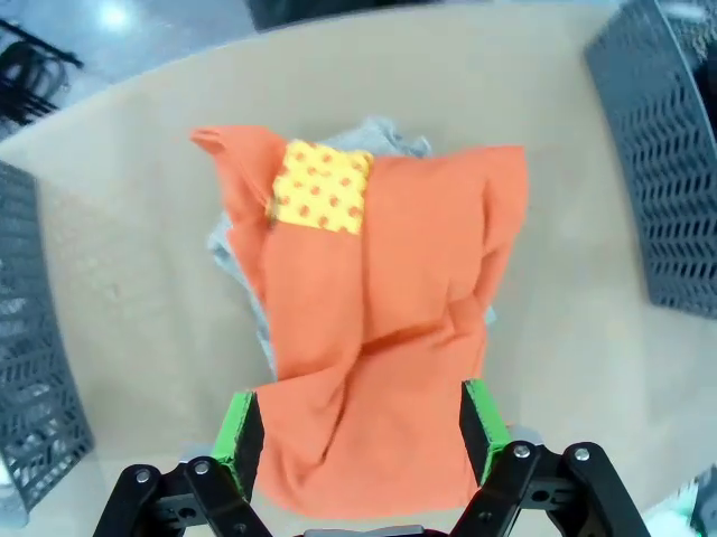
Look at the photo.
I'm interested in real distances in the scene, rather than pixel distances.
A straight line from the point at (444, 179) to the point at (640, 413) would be 33.2 cm long.
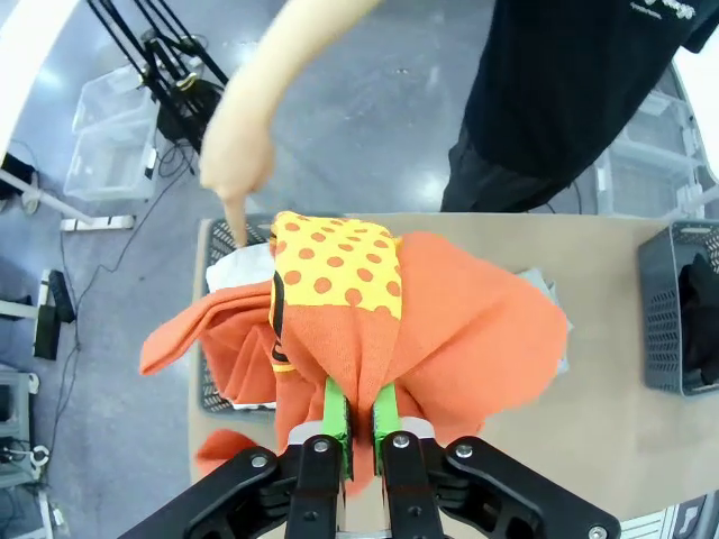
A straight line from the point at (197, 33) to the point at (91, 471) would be 244.9 cm long.
